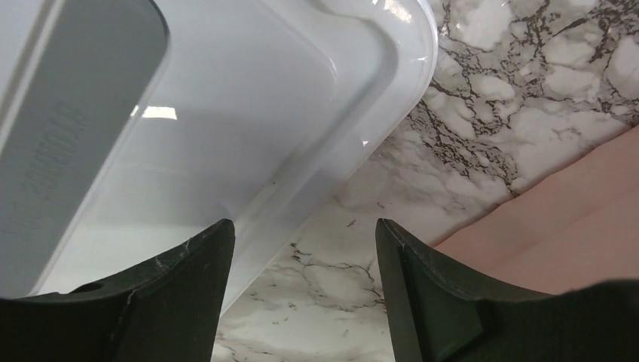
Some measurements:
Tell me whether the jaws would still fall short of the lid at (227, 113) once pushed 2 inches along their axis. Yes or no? No
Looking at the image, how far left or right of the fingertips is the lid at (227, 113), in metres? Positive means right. -0.035
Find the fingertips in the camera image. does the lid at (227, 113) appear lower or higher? Higher
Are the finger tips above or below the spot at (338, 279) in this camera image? Above
